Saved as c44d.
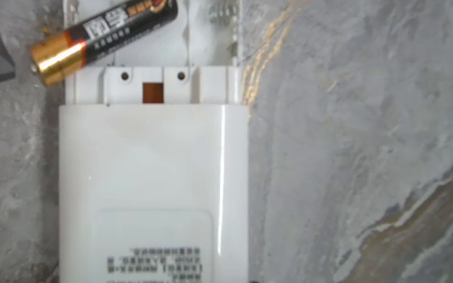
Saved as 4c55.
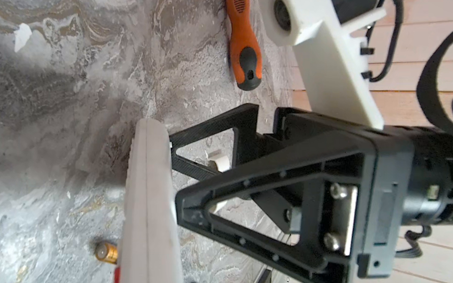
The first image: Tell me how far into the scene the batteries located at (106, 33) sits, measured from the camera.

The camera is 7.8 centimetres from the batteries located at (106, 33).

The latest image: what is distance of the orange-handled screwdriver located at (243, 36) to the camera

Roughly 33.2 centimetres from the viewpoint.

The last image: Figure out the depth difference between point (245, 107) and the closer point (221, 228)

Looks like 8.0 centimetres.

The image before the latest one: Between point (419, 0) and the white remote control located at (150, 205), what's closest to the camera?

the white remote control located at (150, 205)

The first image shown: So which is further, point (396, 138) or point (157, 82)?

Point (396, 138) lies farther out.

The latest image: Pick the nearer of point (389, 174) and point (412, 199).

Point (389, 174) sits closer.

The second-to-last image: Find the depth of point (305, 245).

Estimated at 13.1 centimetres.

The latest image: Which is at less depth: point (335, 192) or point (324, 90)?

It looks like point (335, 192) is nearer.

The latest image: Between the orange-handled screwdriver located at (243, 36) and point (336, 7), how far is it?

Best guess: 17.3 centimetres.

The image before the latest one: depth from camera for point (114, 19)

Looks like 7.9 centimetres.

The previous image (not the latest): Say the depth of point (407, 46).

Point (407, 46) sits about 14.4 centimetres away.

